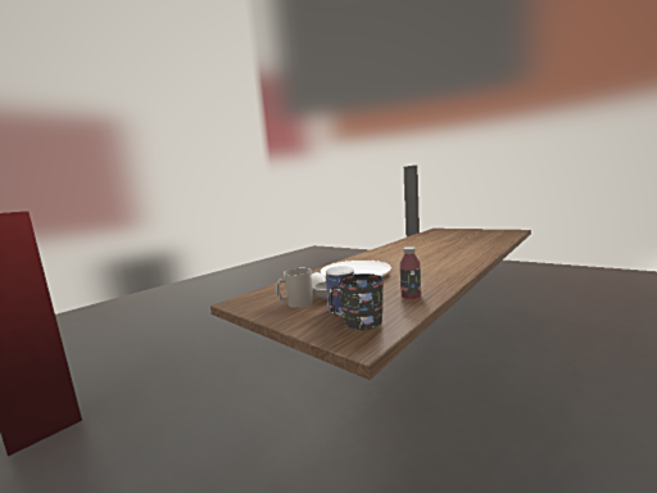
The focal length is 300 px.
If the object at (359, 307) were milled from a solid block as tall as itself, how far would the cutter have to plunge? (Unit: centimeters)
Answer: 10.1 cm
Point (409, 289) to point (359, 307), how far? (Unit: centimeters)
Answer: 22.7 cm
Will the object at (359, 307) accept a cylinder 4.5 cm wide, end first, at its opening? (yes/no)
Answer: Yes
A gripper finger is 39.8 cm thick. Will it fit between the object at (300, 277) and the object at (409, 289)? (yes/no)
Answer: No
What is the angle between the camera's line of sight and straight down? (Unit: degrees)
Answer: 80 deg
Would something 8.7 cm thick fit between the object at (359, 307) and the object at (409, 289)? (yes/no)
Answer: Yes
